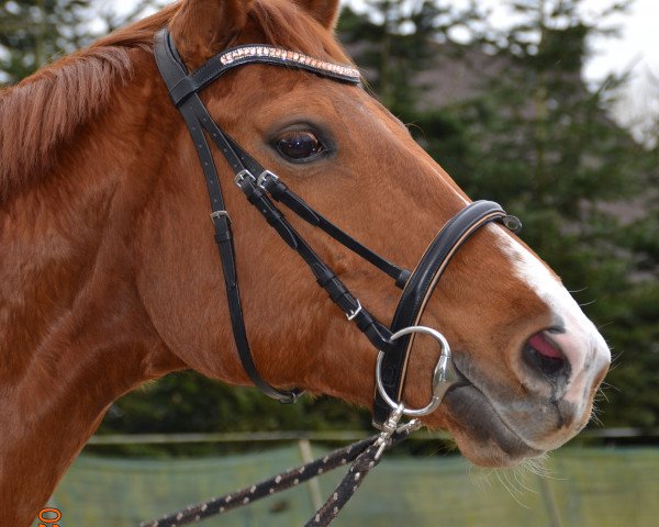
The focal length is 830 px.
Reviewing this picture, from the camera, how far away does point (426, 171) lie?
253cm

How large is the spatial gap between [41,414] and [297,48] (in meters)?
1.41

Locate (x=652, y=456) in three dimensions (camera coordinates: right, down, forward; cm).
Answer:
(336, 200, 859)

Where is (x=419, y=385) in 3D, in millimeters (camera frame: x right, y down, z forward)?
(262, 359, 2422)

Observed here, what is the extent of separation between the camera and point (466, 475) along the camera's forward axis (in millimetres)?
7660

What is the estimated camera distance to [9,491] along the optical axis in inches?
96.7

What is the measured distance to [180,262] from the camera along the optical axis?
2.61 m

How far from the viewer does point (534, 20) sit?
15211 millimetres

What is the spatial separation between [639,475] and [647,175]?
9647 millimetres

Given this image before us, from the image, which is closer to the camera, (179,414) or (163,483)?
(163,483)

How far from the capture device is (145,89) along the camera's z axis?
270 cm

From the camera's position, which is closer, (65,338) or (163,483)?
(65,338)

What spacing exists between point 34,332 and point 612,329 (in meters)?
13.1

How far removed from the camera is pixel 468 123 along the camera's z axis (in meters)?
14.7

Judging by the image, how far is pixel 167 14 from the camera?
114 inches

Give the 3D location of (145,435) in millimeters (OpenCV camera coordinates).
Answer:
(-2548, 2380, 11453)

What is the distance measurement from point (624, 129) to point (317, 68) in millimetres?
13941

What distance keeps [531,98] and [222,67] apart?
46.1ft

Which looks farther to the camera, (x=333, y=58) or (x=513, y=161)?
(x=513, y=161)

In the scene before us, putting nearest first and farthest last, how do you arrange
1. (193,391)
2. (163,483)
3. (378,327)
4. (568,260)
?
(378,327), (163,483), (193,391), (568,260)

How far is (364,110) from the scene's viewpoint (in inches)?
102

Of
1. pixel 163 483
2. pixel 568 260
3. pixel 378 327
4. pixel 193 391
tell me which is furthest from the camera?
pixel 568 260

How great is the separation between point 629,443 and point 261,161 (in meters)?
14.3
